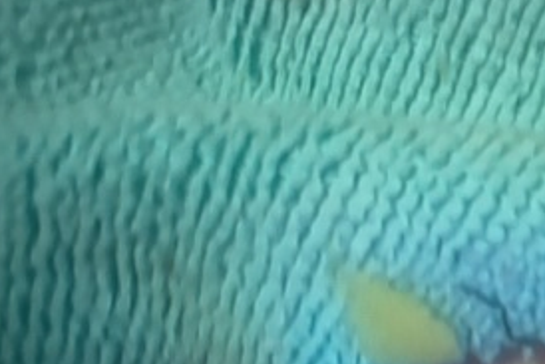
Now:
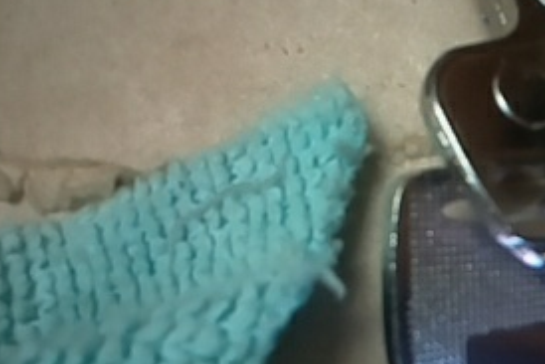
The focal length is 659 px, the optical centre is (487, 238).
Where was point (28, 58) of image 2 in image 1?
out of view
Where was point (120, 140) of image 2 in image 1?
out of view
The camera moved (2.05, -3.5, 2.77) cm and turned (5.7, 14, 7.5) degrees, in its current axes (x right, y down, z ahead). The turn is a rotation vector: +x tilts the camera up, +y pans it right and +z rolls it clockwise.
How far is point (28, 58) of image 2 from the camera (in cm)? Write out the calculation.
Same point in image 1: out of view, so can't triangulate
Depth ≈ 6.3 cm
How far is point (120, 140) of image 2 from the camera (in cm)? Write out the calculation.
Same point in image 1: out of view, so can't triangulate
Depth ≈ 6.3 cm
